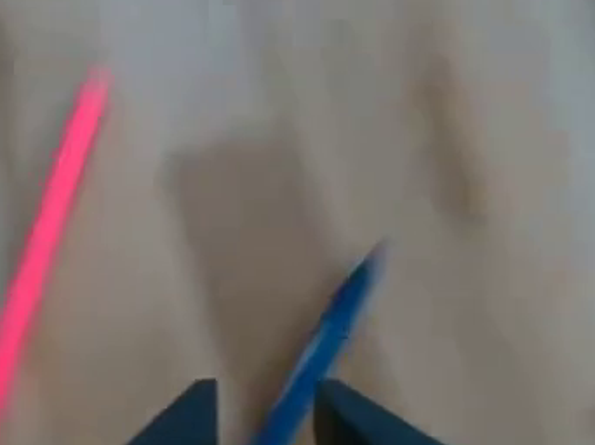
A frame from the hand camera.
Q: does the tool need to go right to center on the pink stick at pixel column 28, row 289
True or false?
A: False.
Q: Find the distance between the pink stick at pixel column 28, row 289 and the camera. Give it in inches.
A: 6.2
